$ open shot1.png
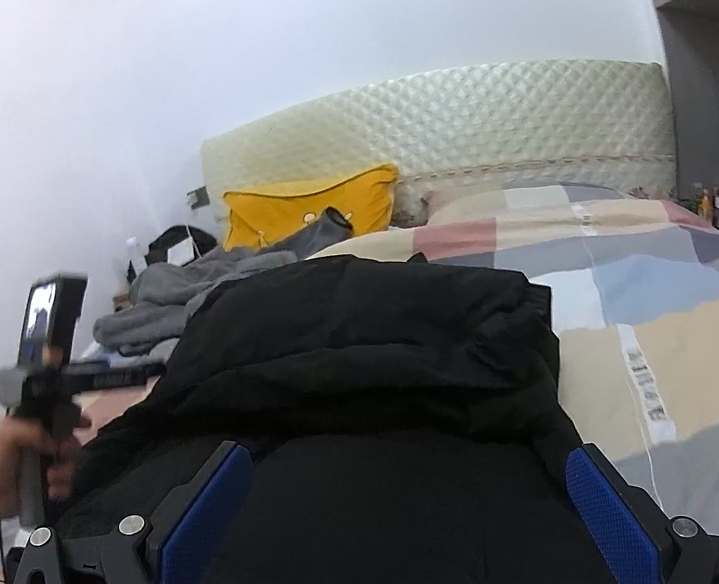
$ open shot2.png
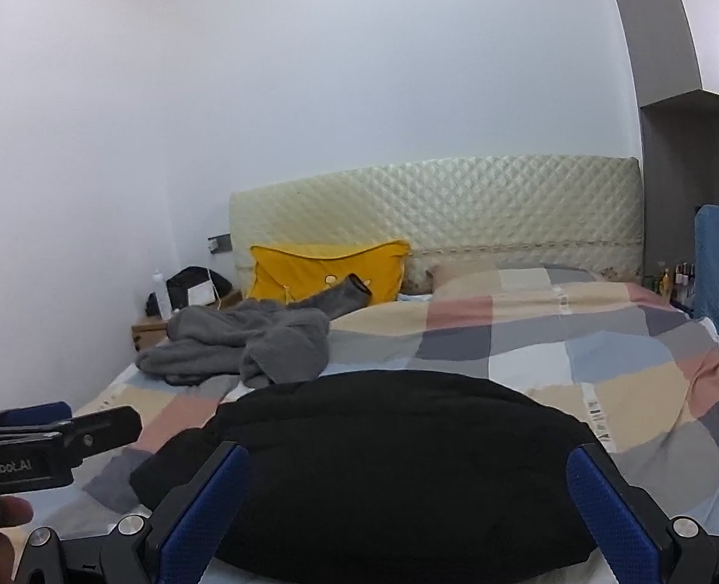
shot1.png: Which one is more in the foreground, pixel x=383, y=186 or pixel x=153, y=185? Pixel x=383, y=186.
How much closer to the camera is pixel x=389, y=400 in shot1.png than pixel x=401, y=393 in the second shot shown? 6.5 inches.
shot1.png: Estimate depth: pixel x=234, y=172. Approximately 55.6 inches.
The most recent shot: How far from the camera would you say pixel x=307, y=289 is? Approximately 57.0 inches.
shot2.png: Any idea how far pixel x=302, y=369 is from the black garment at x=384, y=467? Approximately 20.8 inches.
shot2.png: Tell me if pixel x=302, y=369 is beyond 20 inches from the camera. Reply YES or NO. YES.
